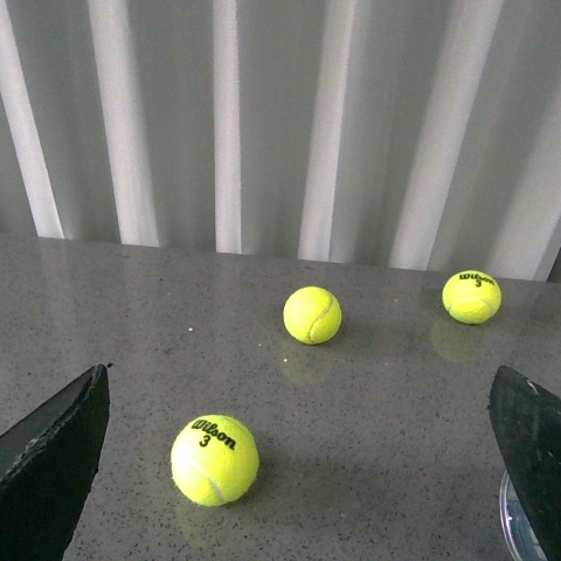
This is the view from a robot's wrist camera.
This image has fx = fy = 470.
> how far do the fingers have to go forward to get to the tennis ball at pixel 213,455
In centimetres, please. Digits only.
15.7
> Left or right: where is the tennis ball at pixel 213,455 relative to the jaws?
left
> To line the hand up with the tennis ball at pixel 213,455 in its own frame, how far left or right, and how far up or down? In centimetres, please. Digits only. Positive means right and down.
-3.8, 20.8
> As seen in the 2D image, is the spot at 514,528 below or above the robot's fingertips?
below
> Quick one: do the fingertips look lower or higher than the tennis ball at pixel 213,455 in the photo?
higher
